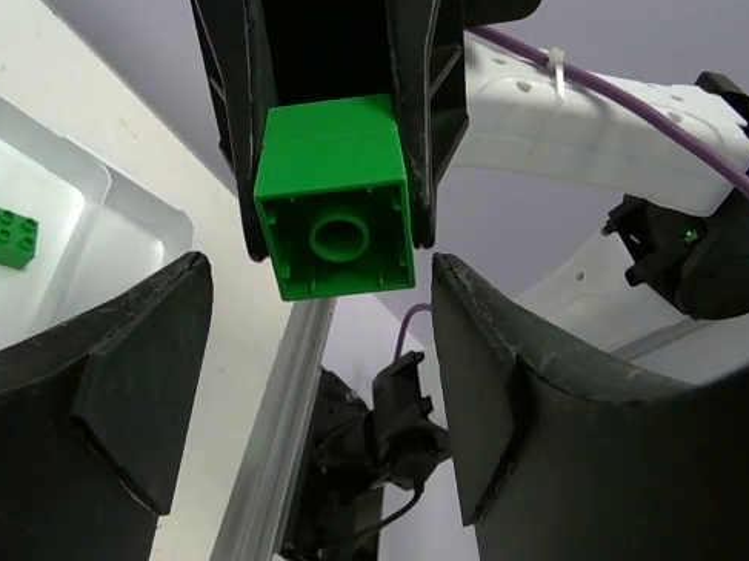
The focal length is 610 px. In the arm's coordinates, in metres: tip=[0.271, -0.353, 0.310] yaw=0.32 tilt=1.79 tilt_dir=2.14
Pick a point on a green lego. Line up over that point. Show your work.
Green lego: pixel (332, 203)
Where the gripper would land: (319, 265)
Error right in the image ≈ -0.014 m, after correcting for the viewing angle (in raw pixels, the point is right of the landing spot)
Error up in the image ≈ -0.007 m, after correcting for the viewing angle (in raw pixels, the point is above the landing spot)
Image right, in the arm's axes = (cos(yaw), sin(yaw)) = (cos(0.32), sin(0.32)) = (0.949, 0.315)
Image up, in the arm's axes = (-sin(yaw), cos(yaw)) = (-0.315, 0.949)
Move = error right * image right + error up * image up = -0.014 * (0.949, 0.315) + (-0.007) * (-0.315, 0.949) = (-0.011, -0.011) m
New position = tip + move = (0.271, -0.353) + (-0.011, -0.011) = (0.260, -0.364) m
Distance to move = sqrt((-0.011)^2 + (-0.011)^2) = 0.016 m
Already lined up (within 0.02 m)? 0.016 < 0.02, so yes
